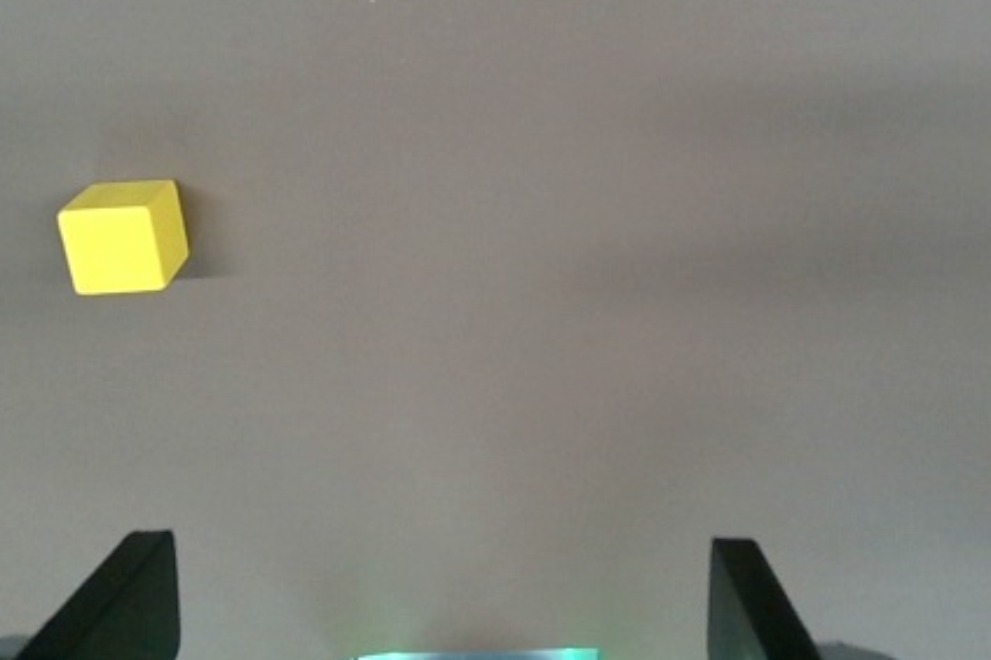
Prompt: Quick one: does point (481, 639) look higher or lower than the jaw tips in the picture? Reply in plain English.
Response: In the picture, point (481, 639) appears lower than the jaw tips.

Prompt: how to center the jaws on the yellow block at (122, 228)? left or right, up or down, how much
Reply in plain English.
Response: Translate 18.9cm left and 2.5cm up.

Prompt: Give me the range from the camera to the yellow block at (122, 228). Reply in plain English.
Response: Approximately 47.2cm.

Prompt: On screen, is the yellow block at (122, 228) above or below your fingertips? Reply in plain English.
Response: In the picture, the yellow block at (122, 228) is above the fingertips.

